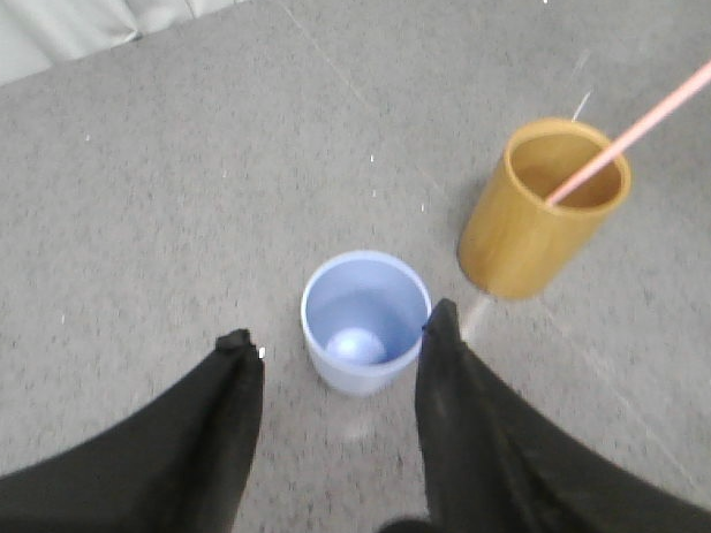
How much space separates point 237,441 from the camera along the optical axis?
10.1 centimetres

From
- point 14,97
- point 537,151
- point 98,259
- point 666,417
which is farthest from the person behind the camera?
point 14,97

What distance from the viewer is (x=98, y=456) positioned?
7.1 centimetres

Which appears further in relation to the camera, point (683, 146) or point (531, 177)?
point (683, 146)

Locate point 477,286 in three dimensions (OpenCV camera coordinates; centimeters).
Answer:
(9.9, 1.6, 45.8)

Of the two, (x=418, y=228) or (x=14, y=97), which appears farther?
(x=14, y=97)

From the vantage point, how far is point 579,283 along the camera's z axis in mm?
467

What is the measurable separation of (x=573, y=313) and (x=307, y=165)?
0.258 metres

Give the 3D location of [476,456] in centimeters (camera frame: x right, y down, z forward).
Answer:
(1.9, 2.9, 9.0)

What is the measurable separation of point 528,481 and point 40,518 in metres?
0.056

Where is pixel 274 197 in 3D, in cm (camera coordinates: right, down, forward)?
(-7.0, -6.0, 49.0)

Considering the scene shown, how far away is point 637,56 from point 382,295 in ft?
1.387

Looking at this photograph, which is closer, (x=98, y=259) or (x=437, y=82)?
(x=98, y=259)

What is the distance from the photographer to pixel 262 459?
393 mm

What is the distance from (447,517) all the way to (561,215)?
0.275 metres

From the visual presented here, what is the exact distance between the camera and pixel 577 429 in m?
0.414

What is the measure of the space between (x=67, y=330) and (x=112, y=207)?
111mm

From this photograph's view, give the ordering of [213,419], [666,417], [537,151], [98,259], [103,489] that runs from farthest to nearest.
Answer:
[98,259] > [666,417] > [537,151] > [213,419] > [103,489]

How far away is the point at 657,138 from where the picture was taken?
54.1 centimetres

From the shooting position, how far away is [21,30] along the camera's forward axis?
1.661ft

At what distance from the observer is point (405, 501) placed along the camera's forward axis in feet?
1.268

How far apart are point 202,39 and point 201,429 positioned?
57.2cm

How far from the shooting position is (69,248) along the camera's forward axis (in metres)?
0.459
